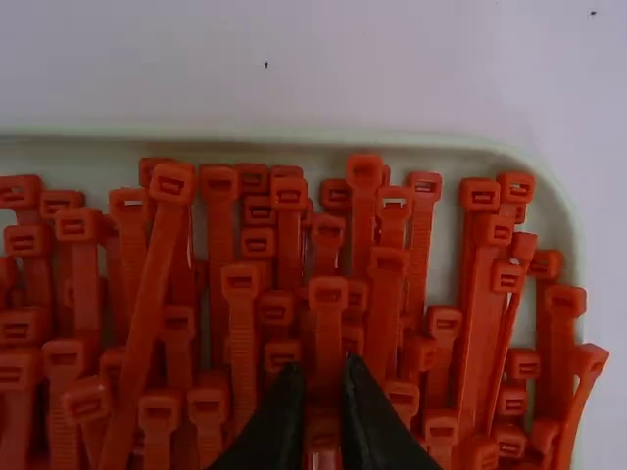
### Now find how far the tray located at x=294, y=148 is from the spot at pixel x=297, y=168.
approx 0.6 cm

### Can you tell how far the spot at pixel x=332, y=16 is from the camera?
The camera is 11.4 cm from the spot at pixel x=332, y=16.

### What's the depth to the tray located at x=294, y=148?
I'd say 10.4 cm.

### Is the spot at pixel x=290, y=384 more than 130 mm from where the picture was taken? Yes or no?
No

